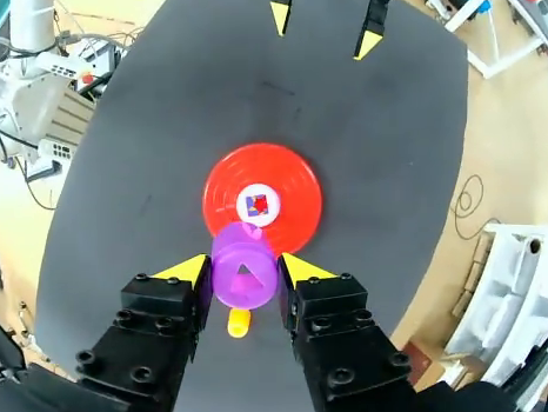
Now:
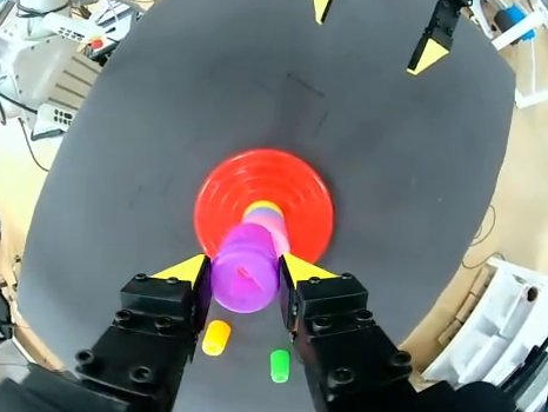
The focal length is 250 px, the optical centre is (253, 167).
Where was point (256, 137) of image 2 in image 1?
[244, 136]
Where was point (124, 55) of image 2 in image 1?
[117, 85]
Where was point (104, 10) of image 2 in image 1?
[81, 48]
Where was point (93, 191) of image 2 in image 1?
[104, 208]
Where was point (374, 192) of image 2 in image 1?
[351, 166]
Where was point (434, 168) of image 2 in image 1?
[400, 138]
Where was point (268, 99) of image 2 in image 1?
[248, 104]
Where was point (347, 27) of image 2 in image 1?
[305, 34]
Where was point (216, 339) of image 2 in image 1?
[241, 321]
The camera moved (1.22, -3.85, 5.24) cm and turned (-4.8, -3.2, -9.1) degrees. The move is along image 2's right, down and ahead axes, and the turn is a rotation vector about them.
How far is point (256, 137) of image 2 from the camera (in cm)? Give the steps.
Match in image 1: (244, 136)
Lens distortion: small
With the camera's turn undone = (244, 136) rotated by (4.8, 3.2, 9.1) degrees = (265, 115)
Disparity in y = 115 − 137 = -22 px
Pixels from centre = 115 − 167 = -52 px
Depth = (focal length × move down − pixels from centre × move ahead) ÷ disparity = (250 × (-3.85) − (-52) × 5.24) ÷ (-22) = (-962.5 − (-272.48)) ÷ (-22) = -690.02 ÷ (-22) = 31.4 cm
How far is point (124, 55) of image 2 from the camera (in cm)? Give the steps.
Match in image 1: (117, 85)
Lens distortion: too large to triangulate
Depth ≈ 33.9 cm
